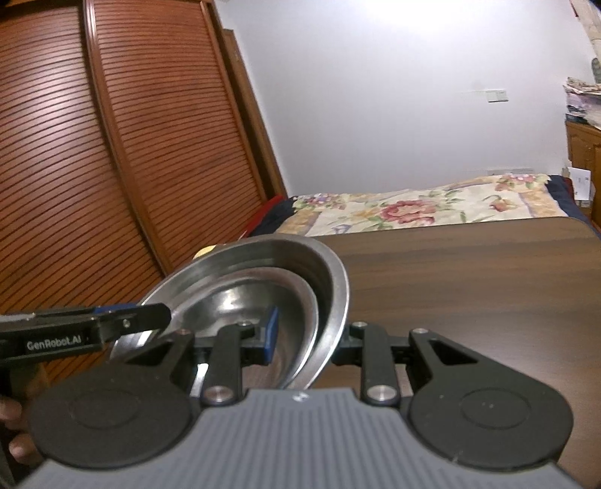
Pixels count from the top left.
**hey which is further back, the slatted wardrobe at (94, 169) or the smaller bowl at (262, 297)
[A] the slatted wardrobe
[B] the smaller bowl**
A

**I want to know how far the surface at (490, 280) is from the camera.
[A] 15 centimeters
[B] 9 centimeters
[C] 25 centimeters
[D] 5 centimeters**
C

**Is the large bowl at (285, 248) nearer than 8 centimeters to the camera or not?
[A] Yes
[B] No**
B

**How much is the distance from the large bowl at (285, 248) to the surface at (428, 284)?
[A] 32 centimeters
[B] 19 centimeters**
B

